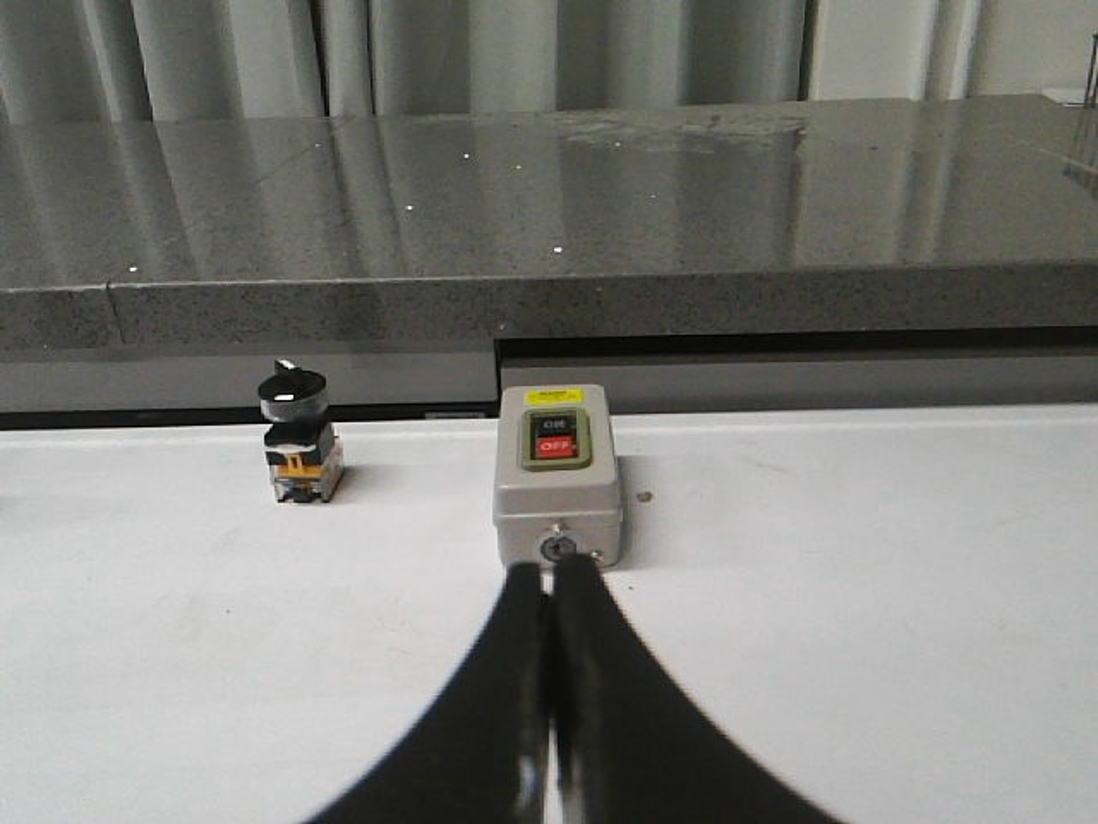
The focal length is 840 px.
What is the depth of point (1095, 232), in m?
0.536
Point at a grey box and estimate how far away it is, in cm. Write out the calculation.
Location: (558, 472)
Edges: (495, 478), (620, 475)
Apparent span = √((620 − 495)² + (478 − 475)²) = 125 px
Real span ≈ 5.8 cm
Distance = focal length × real span / apparent span = 840 × 5.8 / 125 = 39.0 cm
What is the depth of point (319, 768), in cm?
31.2
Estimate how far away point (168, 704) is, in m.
0.341
